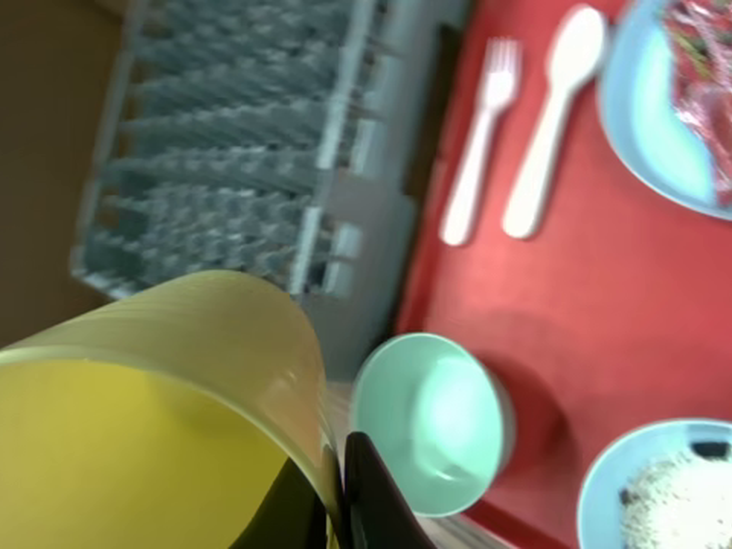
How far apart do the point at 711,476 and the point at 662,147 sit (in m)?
0.19

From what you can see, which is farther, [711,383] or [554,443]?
[554,443]

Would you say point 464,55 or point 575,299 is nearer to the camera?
point 575,299

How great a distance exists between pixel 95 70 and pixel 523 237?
0.76 m

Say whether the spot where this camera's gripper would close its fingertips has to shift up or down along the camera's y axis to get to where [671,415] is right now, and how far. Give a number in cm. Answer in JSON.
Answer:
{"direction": "down", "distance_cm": 4.5}

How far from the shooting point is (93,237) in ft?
2.21

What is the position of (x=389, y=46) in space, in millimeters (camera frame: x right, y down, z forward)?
(18, -176, 382)

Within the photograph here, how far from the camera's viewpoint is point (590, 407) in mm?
314

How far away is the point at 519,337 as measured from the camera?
35.1 centimetres

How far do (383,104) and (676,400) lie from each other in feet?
0.91

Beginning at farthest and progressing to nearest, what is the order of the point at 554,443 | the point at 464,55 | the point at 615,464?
the point at 464,55 > the point at 554,443 > the point at 615,464

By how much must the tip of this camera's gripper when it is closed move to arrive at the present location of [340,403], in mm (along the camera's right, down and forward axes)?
(-17, 81, 350)

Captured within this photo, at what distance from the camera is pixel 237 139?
1.845 feet

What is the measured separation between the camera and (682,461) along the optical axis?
27.5 cm

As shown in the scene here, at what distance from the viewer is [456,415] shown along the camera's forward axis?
0.37 m

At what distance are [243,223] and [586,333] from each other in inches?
14.78

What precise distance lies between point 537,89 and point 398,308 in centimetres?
19.9

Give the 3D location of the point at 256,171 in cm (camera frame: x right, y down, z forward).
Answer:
(-12.1, -11.4, 54.1)

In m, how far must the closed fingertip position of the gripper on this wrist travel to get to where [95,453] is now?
0.06

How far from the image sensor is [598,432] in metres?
0.31

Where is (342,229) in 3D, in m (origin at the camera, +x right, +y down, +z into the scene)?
(-0.019, -0.034, 0.377)

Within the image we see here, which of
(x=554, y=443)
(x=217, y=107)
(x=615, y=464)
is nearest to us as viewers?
(x=615, y=464)

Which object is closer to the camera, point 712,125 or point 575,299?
point 712,125

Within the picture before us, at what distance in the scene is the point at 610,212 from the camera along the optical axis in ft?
1.07

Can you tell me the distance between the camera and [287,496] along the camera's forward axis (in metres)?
0.07

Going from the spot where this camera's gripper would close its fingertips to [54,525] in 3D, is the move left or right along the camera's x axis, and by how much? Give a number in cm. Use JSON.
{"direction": "left", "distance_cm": 5.6}

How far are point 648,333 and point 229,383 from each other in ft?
0.98
